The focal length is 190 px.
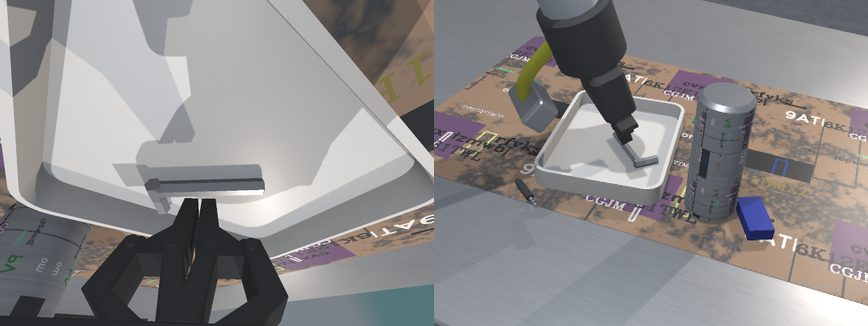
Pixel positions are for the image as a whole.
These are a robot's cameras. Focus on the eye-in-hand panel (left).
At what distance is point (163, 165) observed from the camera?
10.6 centimetres

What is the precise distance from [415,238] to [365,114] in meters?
0.20

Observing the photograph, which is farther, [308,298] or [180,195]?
[308,298]

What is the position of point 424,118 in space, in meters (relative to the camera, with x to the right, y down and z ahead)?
(0.095, -0.021, 0.089)

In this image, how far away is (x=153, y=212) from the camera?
13.8cm

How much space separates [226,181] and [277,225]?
0.08 meters

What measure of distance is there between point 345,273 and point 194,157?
0.33 m

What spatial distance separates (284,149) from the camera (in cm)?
9.8

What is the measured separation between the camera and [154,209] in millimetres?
140

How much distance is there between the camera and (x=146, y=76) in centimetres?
7.0

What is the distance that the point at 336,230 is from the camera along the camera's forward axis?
0.438 ft

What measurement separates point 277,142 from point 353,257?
23.4cm

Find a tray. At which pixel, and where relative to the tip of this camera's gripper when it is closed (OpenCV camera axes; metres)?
(200, 118), offset (0.001, -0.043, -0.017)

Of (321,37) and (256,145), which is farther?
(256,145)

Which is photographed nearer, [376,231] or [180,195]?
[180,195]

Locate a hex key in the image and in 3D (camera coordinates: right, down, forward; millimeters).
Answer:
(200, 189), at (-9, 15, 110)

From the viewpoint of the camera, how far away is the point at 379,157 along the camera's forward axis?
103 millimetres

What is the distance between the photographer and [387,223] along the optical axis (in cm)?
16.9

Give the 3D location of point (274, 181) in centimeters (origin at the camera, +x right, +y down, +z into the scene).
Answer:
(3.5, 1.2, 11.8)
